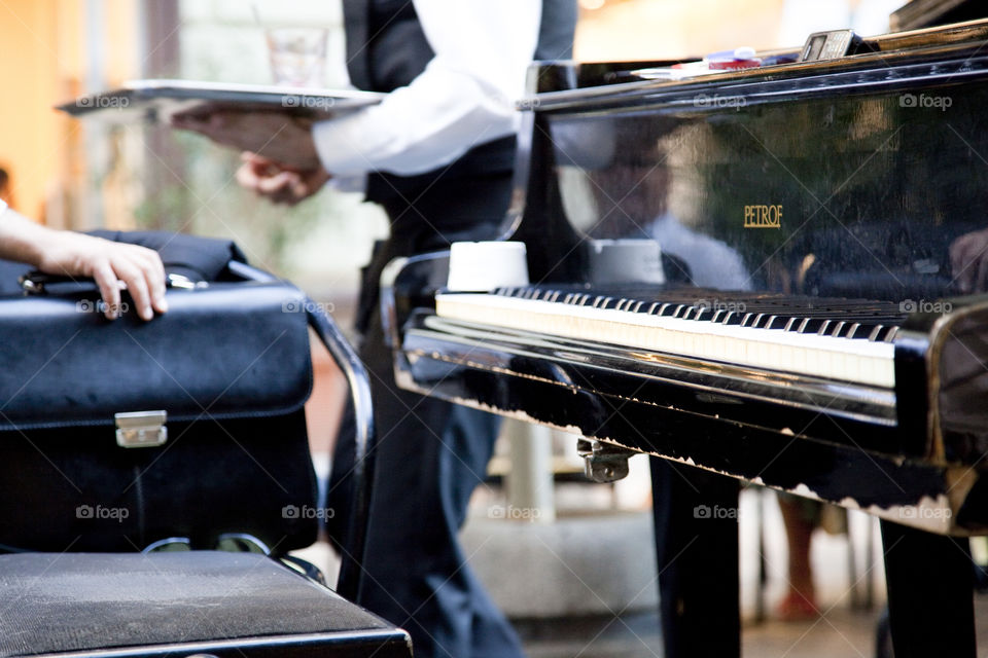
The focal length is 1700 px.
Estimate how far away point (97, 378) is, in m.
3.227
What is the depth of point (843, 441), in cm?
259.5
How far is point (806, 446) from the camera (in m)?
2.669
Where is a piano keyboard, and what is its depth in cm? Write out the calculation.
Pixel: (708, 328)
Endpoints: (436, 299), (893, 344)
Apparent size = √((893 − 436)² + (344 − 299)²) = 459 px
True size ≈ 80.0 cm
Depth = focal length × true size / apparent size = 1700 × 80.0 / 459 = 296.3 cm
